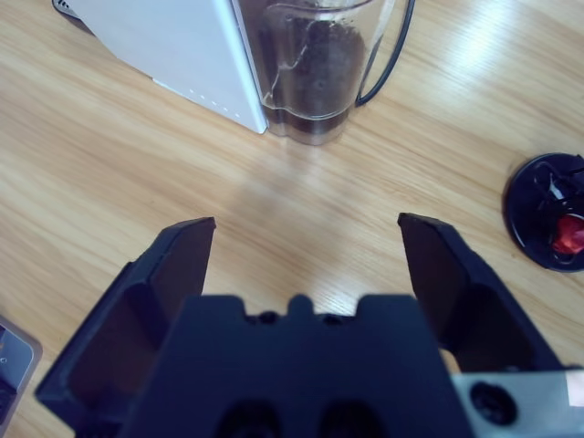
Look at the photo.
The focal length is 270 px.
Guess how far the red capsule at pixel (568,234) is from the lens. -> about 20.9 cm
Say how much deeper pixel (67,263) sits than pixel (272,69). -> about 7.7 cm
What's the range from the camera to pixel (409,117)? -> about 25.8 cm
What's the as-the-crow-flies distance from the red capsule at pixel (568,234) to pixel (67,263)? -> about 42.8 cm
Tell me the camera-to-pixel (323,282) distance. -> about 24.3 cm
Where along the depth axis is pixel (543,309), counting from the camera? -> about 23.8 cm
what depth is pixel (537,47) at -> about 26.4 cm
